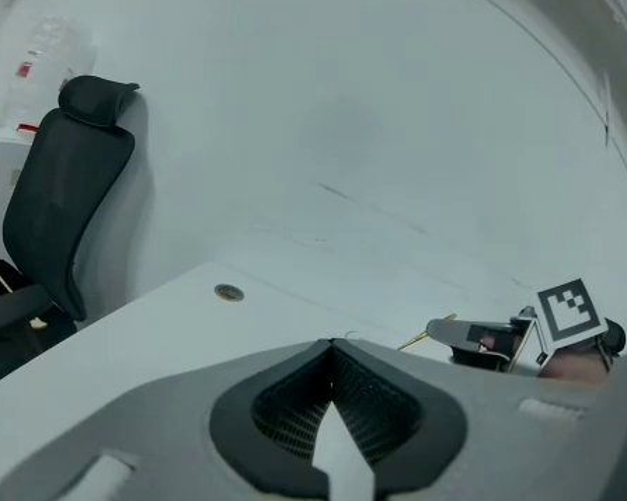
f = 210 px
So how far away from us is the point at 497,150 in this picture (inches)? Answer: around 19.2 inches
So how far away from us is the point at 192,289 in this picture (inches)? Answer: around 16.5 inches
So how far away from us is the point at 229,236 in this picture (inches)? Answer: around 22.5 inches
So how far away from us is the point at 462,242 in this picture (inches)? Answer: around 21.7 inches
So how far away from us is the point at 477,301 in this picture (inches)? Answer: around 23.1 inches
